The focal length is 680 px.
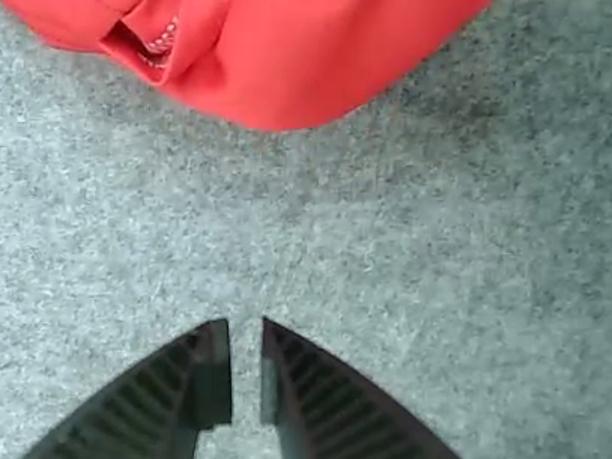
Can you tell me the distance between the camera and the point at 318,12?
0.152 meters

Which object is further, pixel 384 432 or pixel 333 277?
pixel 333 277

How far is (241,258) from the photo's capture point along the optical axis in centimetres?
21.9

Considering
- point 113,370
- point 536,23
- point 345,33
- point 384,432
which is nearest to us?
point 384,432

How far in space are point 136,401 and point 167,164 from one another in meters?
0.114

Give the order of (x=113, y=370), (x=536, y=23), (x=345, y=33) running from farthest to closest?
1. (x=113, y=370)
2. (x=536, y=23)
3. (x=345, y=33)

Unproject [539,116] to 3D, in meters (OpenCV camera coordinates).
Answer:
(0.070, -0.034, 0.210)

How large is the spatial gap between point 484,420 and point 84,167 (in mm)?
156

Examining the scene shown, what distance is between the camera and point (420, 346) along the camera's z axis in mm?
226

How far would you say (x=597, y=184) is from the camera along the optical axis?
216mm

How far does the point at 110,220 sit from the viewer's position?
21.5 centimetres

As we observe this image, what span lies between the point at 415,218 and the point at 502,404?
0.234 feet

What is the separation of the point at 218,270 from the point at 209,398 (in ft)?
0.332

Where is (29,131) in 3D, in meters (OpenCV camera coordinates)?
(-0.086, -0.030, 0.207)

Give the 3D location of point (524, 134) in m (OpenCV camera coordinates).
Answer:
(0.066, -0.029, 0.211)

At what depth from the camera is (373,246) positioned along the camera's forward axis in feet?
0.714

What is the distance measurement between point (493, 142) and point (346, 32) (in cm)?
7.5

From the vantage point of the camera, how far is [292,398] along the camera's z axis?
11.1cm

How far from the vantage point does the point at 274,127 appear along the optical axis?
181mm

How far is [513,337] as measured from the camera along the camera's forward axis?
227 millimetres

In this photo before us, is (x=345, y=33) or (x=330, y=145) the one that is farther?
(x=330, y=145)

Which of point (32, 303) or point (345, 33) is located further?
point (32, 303)
